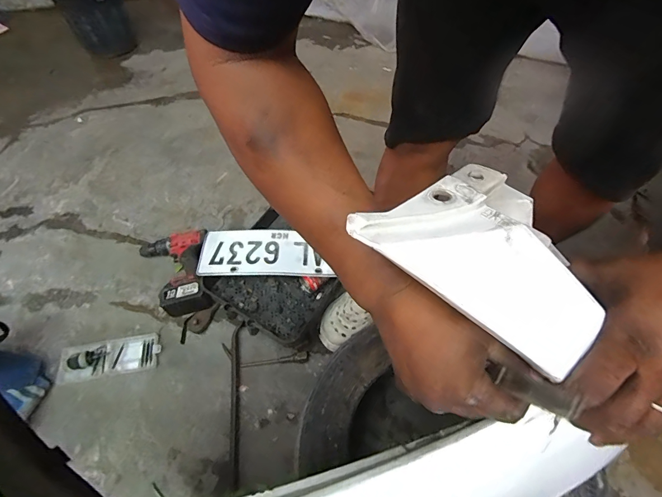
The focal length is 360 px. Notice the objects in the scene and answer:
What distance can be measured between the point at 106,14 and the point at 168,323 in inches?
52.08

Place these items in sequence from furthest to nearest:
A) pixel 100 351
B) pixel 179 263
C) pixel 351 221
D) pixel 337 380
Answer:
pixel 179 263 > pixel 100 351 > pixel 337 380 > pixel 351 221

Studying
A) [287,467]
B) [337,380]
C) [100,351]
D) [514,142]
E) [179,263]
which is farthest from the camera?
[514,142]

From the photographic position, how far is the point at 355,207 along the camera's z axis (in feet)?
0.955

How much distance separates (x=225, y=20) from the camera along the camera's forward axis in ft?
0.770

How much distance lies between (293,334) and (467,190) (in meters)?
0.675

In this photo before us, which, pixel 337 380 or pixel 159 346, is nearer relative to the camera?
pixel 337 380

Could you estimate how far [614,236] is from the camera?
1039 mm

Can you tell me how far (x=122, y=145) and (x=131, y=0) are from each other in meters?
0.753

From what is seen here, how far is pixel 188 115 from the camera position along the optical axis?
133.5cm

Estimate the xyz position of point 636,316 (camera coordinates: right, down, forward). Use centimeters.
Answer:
(22.0, 4.9, 25.6)

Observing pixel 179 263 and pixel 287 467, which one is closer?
pixel 287 467

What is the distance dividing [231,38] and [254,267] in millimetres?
663

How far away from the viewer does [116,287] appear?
95.8 centimetres

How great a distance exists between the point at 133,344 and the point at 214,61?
2.685 feet

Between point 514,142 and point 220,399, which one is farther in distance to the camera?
point 514,142

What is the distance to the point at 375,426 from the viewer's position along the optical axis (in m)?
0.803

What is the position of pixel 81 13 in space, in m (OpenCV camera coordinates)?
(-0.939, -0.886, 1.341)

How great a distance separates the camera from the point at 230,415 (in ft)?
2.643

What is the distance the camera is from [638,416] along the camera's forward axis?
26.0 cm

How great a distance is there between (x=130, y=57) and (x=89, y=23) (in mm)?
162

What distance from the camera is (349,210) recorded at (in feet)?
0.944

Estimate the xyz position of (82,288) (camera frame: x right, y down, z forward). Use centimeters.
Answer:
(-66.4, 10.7, 95.0)
